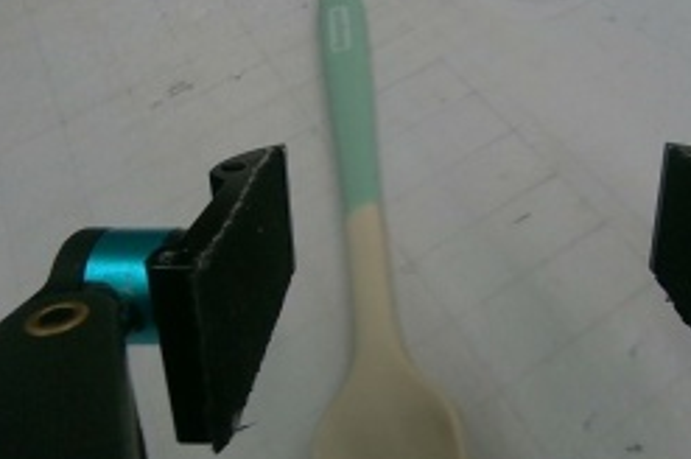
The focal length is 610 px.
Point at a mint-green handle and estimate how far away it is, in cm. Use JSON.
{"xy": [342, 12], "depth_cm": 21.7}
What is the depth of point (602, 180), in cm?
16.5
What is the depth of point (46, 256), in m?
0.175
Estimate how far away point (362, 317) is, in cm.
14.7
